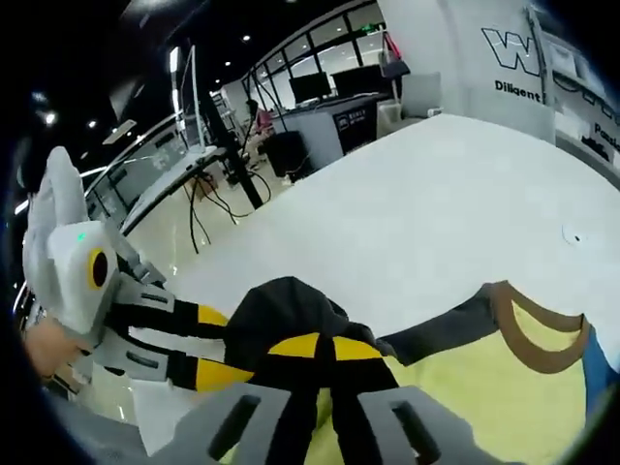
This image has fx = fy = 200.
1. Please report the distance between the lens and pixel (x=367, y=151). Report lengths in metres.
0.428 m
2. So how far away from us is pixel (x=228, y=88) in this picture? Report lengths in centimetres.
406.7 cm
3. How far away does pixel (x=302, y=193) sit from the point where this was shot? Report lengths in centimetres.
35.6 cm
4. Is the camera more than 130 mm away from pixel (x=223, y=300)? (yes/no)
yes
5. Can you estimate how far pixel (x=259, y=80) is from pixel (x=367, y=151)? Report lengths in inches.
226.2 in
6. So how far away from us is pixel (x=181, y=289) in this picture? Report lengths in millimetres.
262 mm
